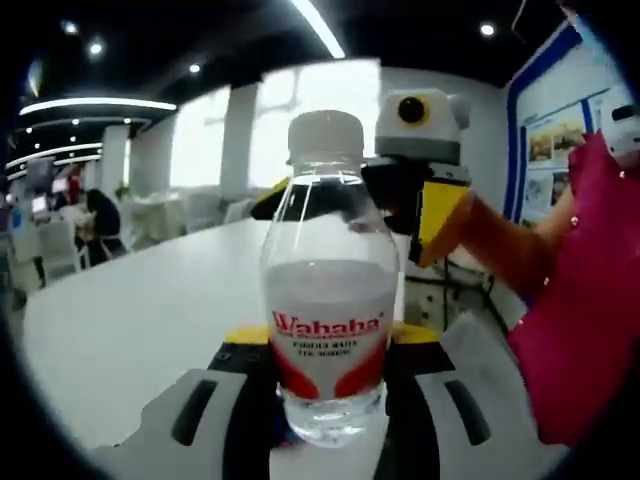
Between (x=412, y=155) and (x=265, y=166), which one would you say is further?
(x=265, y=166)

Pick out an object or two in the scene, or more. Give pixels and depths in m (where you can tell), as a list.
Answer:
- white table (120, 320)
- white cap (325, 135): 0.079 m
- clear Wahaha water bottle (329, 301)

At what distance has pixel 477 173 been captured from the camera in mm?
1860

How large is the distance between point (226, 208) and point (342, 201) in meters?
2.745

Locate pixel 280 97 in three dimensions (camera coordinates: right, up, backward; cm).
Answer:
(-66.2, 190.2, -243.9)

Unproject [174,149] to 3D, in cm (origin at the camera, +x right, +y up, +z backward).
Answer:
(-318.9, 177.5, -327.9)

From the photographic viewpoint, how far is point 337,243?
0.070 meters

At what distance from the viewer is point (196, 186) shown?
10.652 feet

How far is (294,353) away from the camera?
72 millimetres

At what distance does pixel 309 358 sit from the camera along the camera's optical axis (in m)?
0.071

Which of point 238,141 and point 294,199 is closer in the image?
point 294,199

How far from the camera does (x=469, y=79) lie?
1583 millimetres

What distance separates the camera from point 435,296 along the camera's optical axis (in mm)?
2117

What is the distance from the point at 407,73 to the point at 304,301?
281.2cm

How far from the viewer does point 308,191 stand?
7.8 cm

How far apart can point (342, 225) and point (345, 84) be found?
109.84 inches

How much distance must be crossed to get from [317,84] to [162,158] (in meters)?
3.771

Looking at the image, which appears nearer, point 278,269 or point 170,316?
point 278,269
